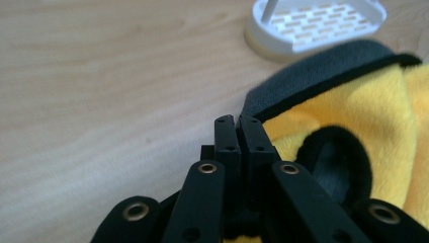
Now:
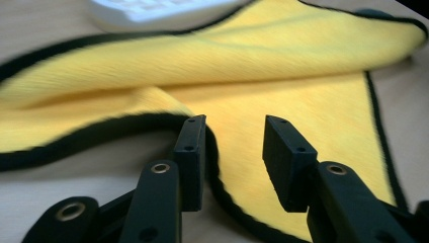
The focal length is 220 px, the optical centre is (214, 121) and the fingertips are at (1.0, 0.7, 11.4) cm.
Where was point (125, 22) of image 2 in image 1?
[287, 52]
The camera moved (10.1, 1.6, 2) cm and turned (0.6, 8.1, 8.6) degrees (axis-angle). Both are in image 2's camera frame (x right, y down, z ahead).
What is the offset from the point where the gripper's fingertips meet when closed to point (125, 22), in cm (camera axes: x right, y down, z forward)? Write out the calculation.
Same point in image 1: (287, 52)
Lens distortion: small
Corrected for the turn = (287, 52) rotated by (-0.6, -8.1, -8.6) degrees = (243, 49)
Disparity in x = 243 - 125 = 118 px
Pixels from centre = 243 - 214 = 29 px
Depth = (focal length × move right - pixels from centre × move ahead) / disparity = (220 × 10.1 - 29 × 2) / 118 = (2222 - 58) / 118 = 2164 / 118 = 18.3 cm
Right of the camera = (x - centre x) × depth / focal length = (125 - 214) × 18.3 / 220 = -7.4 cm
Down from the camera = (y - centre y) × depth / focal length = (22 - 121) × 18.3 / 220 = -8.2 cm
From the fingertips = (right, down, depth) - fingertips = (-7.4, -8.2, 18.3) - (1.0, 0.7, 11.4) = (-8.4, -8.9, 6.9) cm
Would closing now pinch that exact spot? no
